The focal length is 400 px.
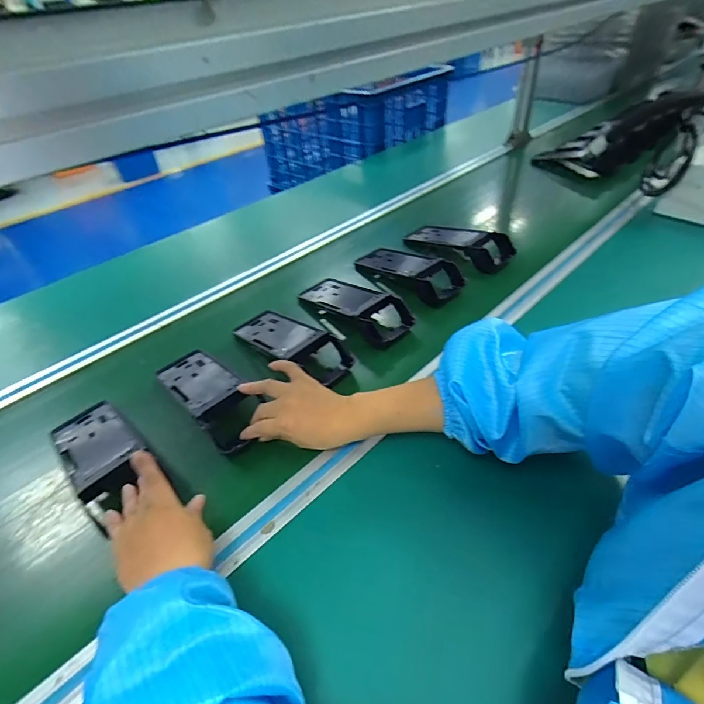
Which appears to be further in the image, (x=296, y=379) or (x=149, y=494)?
(x=296, y=379)

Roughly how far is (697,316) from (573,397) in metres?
0.104

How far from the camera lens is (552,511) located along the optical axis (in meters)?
0.401

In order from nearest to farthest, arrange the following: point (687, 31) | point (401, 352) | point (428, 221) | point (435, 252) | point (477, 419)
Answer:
point (477, 419) < point (401, 352) < point (435, 252) < point (428, 221) < point (687, 31)

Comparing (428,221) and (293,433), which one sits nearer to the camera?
(293,433)

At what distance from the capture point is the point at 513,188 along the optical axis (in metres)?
0.972

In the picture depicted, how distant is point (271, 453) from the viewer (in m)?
0.480

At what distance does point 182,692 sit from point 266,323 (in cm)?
49.9

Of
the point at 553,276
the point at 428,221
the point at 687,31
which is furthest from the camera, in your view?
the point at 687,31

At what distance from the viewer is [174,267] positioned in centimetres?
108.8

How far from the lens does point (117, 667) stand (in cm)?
24.1

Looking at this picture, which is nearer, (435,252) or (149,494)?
(149,494)

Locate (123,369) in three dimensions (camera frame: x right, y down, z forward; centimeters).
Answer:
(-37.2, 2.9, 65.0)

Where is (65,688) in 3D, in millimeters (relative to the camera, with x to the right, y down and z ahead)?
(-240, 281, 334)

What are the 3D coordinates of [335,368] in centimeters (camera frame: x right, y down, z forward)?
(-2.5, 2.4, 59.4)

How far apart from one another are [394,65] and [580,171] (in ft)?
2.944

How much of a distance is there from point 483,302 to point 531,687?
492mm

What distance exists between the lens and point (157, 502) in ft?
1.250

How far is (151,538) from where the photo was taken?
348 mm

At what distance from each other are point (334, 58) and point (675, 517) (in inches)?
13.85

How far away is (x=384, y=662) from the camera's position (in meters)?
0.332

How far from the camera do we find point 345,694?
12.35 inches

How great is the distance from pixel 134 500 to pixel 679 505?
1.506ft
